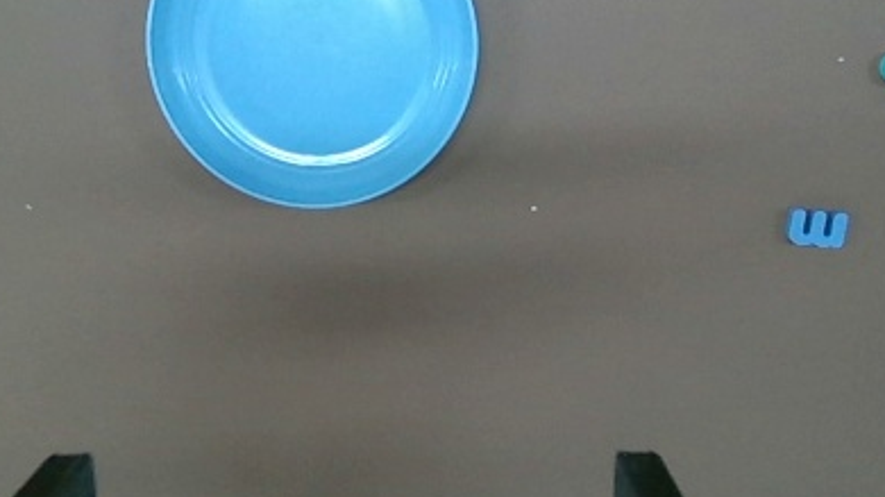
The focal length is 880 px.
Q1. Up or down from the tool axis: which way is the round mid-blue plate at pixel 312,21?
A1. Move the gripper up.

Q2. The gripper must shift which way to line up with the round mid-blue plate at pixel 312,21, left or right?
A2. Should be left.

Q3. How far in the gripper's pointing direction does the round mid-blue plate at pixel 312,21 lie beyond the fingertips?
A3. Estimated 386 mm.

